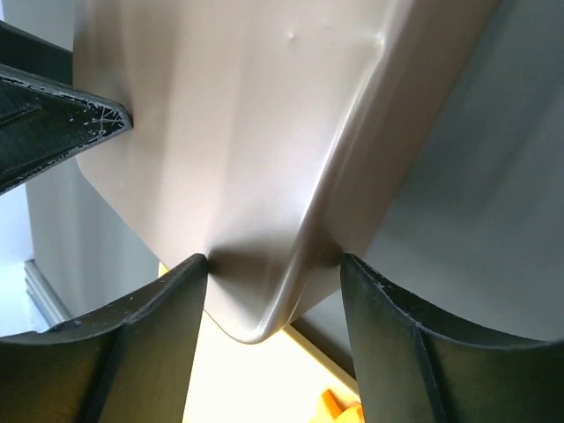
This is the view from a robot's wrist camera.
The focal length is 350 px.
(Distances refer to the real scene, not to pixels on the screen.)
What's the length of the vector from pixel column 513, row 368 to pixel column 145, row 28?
About 16.7 cm apart.
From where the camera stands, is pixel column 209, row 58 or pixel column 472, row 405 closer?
The nearer one is pixel column 472, row 405.
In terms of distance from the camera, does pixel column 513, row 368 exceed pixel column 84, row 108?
no
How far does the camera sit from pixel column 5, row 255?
That's 64.9 cm.
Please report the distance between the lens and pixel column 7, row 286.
Its depth is about 67.8 cm.
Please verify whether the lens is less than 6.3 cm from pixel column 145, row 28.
no
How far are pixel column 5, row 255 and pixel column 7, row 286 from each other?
That's roughly 7.6 cm.
